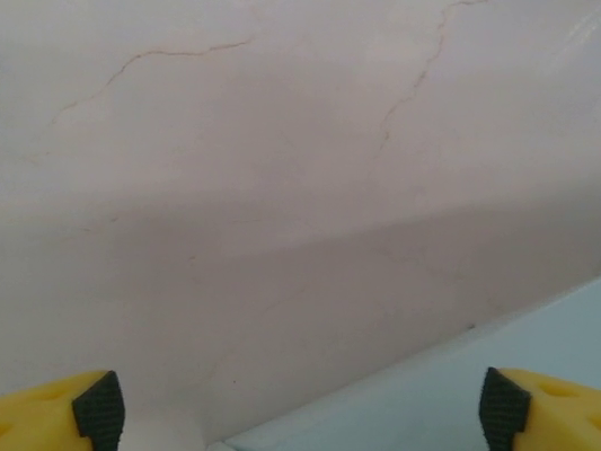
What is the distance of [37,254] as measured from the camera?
20.3 cm

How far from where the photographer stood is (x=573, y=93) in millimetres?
343

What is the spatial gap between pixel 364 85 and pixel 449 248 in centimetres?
12.0

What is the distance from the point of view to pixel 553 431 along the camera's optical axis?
6.9 cm

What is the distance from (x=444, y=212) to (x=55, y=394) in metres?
0.23

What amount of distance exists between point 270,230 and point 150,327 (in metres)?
0.08

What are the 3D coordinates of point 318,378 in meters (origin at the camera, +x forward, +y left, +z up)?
(0.212, -0.009, -0.073)

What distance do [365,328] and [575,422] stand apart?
163 millimetres

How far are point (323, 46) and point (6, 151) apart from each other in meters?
0.20

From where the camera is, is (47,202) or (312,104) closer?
(47,202)

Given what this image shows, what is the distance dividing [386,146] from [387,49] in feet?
0.27

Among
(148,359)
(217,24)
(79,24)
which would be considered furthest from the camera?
(217,24)

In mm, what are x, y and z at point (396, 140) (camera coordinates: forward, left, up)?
(281, -60, 54)

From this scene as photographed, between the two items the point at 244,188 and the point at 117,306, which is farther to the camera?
the point at 244,188

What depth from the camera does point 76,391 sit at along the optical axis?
79 millimetres

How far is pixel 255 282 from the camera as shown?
0.22 metres

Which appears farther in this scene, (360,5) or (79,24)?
(360,5)

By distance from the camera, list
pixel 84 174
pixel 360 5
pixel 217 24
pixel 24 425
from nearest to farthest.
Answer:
pixel 24 425
pixel 84 174
pixel 217 24
pixel 360 5

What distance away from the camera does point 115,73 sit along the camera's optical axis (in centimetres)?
25.0

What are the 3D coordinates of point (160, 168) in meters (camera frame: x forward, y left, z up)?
(0.234, 0.074, 0.030)

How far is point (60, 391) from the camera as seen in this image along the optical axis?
0.263 ft

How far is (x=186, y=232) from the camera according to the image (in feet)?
0.74

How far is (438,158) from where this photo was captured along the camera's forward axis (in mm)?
284
